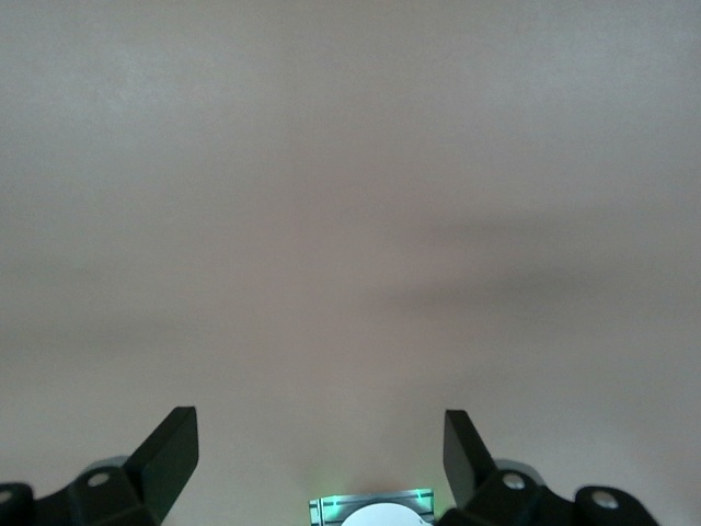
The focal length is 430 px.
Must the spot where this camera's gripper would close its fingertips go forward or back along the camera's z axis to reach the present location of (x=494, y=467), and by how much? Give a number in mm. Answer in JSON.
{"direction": "back", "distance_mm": 50}

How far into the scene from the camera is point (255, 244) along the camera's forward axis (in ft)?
1.749

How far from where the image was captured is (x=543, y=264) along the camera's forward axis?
1.847 ft

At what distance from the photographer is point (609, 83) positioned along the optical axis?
503 mm

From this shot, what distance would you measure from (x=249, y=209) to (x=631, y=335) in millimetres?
558

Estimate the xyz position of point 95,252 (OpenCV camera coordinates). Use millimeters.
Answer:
(-320, -15, 524)

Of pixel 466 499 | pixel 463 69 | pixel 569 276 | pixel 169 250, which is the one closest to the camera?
pixel 466 499

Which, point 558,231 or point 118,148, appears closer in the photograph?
point 118,148

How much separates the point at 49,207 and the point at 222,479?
0.444 m

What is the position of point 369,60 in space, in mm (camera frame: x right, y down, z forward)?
(19, -232, 481)

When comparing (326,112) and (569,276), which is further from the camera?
(569,276)

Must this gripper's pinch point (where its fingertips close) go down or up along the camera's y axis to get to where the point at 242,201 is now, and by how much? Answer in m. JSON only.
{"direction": "up", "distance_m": 0.137}

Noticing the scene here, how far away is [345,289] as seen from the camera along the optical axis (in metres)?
0.557

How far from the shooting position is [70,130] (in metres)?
0.483

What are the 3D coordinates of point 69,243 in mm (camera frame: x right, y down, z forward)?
(-350, -26, 519)

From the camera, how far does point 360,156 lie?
1.674 ft

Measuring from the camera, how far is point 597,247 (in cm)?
56.1

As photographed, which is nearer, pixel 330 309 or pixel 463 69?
pixel 463 69

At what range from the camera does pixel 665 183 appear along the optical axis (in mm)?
541

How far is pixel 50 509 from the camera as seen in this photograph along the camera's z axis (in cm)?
10.1

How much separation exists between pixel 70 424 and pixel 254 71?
0.538 metres

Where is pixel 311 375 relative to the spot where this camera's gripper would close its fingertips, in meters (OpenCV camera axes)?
(-0.047, 0.094, 0.425)

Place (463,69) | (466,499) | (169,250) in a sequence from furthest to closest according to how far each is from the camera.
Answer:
(169,250) > (463,69) > (466,499)

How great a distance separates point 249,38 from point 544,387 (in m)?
0.603

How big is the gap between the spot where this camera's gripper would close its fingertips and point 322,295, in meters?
0.395

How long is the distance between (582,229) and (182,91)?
20.55 inches

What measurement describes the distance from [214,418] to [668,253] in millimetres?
668
